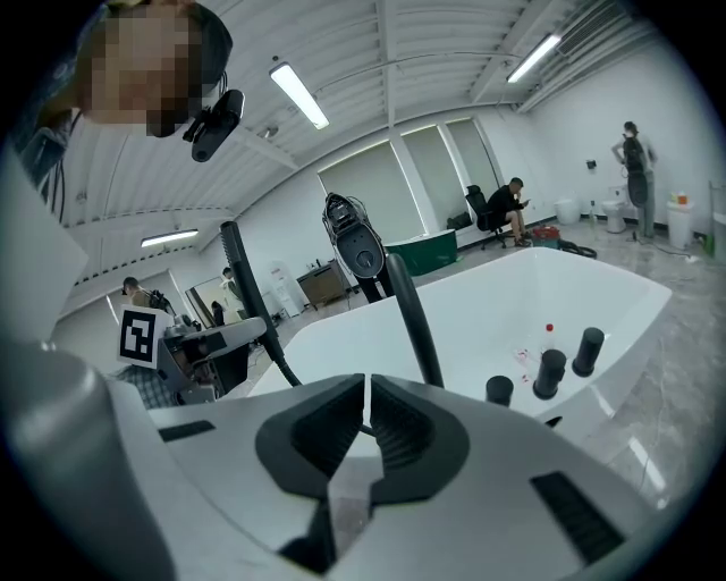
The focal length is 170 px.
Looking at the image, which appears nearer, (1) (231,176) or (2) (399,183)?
(1) (231,176)

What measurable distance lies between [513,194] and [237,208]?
508.9 centimetres

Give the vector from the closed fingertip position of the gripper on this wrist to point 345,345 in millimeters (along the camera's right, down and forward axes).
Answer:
(-99, 229, 698)

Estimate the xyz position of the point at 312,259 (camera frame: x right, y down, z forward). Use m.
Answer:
(-1.123, -0.590, 3.383)

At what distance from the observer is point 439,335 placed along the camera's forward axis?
2.151 feet

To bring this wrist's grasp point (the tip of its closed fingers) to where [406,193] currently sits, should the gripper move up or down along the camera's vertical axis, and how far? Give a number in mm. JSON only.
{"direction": "up", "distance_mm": 1847}

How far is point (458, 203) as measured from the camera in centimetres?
283.3

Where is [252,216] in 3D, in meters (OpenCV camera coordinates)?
(-2.501, -1.566, 3.143)

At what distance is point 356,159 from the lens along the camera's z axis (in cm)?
279.9

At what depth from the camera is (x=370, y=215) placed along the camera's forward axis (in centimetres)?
315.2

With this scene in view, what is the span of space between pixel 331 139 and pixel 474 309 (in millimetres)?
3443

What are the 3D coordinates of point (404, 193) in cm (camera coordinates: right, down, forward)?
(70.6, -179.3, 295.1)

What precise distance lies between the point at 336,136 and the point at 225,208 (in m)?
2.668

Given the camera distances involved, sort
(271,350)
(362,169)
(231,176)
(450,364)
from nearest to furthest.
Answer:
(271,350)
(450,364)
(231,176)
(362,169)

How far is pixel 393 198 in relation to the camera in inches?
118.06

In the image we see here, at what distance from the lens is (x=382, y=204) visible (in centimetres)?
306.1

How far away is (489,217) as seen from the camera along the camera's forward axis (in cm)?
221.7

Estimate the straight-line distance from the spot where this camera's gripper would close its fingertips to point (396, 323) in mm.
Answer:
682

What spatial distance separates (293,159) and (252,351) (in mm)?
3433

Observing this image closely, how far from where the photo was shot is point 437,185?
9.123ft

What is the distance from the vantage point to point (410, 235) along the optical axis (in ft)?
10.535

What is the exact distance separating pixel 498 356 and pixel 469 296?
11.05 inches

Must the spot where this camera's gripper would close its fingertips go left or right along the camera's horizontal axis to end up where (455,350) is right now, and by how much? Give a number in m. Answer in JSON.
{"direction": "right", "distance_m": 0.357}

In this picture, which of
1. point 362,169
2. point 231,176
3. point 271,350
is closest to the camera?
point 271,350

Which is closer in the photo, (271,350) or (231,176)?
(271,350)

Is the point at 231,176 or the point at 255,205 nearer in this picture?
the point at 231,176

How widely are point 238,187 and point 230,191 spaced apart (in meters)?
0.161
